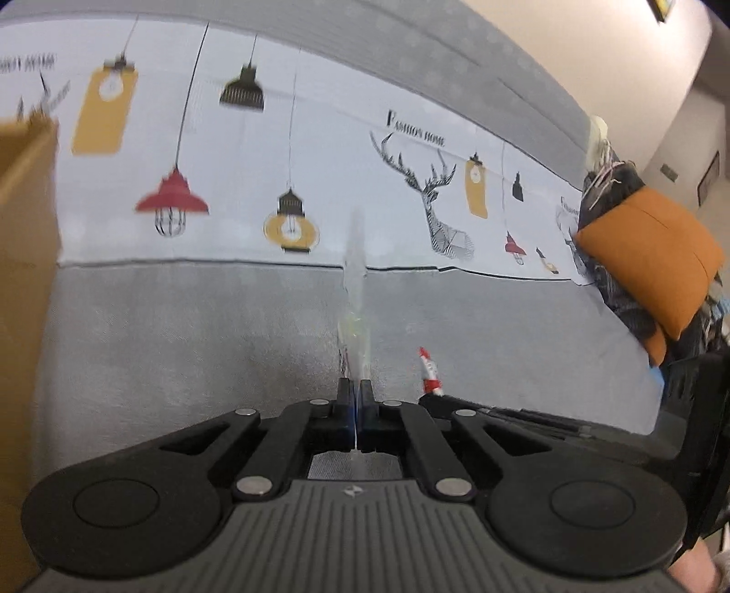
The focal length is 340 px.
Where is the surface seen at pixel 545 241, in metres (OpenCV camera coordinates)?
(0.458, -0.157, 0.735)

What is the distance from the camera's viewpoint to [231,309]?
0.890 feet

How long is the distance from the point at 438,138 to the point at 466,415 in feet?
1.789

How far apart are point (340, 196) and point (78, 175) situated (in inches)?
12.09

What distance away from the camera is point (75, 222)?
0.233 metres

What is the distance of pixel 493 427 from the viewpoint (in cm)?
8.7

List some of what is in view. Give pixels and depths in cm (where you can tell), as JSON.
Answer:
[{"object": "cardboard box", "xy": [25, 283]}, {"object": "orange cushion", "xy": [652, 260]}, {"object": "grey sofa seat", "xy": [205, 329], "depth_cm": 24.7}]

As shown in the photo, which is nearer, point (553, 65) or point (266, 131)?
point (266, 131)

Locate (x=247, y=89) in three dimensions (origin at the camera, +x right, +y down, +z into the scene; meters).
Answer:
(-0.132, -0.256, 0.331)

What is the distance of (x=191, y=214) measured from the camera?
0.986 ft

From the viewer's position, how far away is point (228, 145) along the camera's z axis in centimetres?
32.5

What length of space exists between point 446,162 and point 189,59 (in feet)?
1.424

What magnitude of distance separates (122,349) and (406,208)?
39.2 centimetres

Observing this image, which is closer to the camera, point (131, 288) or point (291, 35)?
point (131, 288)

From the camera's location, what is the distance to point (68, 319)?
19.2 centimetres

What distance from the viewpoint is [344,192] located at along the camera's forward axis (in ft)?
1.341

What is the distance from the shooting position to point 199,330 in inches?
9.62

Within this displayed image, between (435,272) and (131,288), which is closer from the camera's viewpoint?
(131,288)
